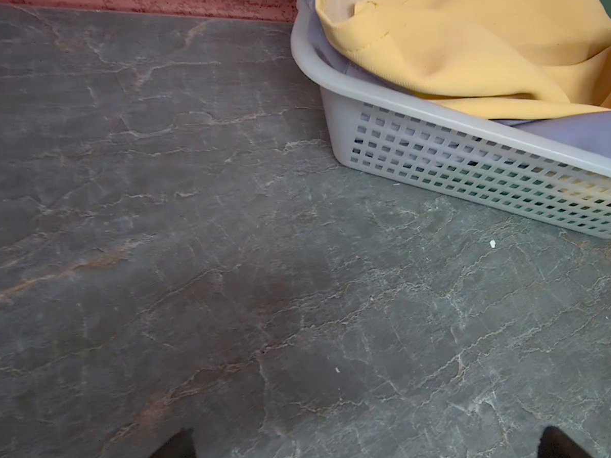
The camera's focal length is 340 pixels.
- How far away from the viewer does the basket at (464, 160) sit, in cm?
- 23.7 cm.
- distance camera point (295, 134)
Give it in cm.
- 32.4 cm.
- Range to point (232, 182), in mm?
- 293 mm.
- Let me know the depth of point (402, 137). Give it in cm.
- 23.8 cm.
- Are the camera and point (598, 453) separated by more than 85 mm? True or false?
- True.
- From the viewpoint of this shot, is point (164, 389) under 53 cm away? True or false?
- True.
